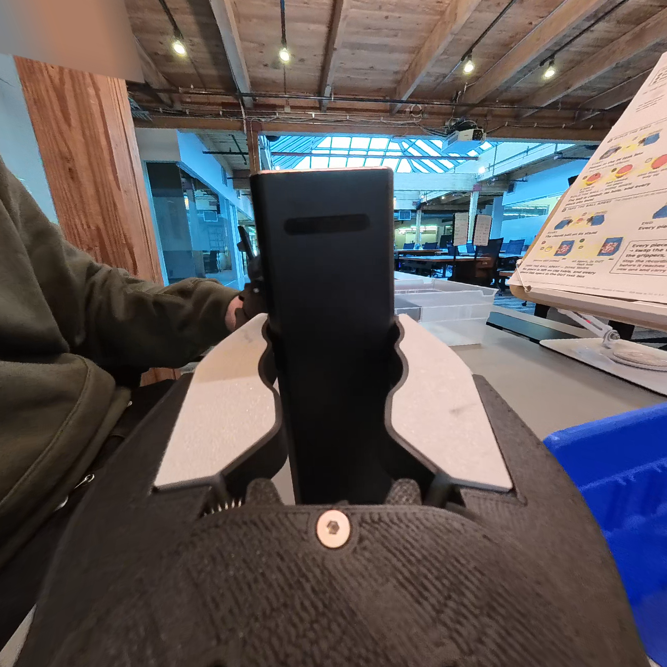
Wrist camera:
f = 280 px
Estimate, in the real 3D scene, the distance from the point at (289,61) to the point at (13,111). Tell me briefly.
3.224 m
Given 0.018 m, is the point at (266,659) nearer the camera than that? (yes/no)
no
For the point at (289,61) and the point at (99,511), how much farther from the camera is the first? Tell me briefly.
3.867 m, approximately.
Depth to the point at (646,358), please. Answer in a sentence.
The point at (646,358) sits about 0.411 m away.
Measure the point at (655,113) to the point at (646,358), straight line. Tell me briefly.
Roughly 0.367 m in a straight line.
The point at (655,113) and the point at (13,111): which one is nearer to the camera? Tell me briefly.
Should be the point at (655,113).
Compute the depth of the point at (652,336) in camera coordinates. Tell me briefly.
Approximately 2.470 m.
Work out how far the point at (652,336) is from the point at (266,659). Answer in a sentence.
They're about 3.729 m apart.
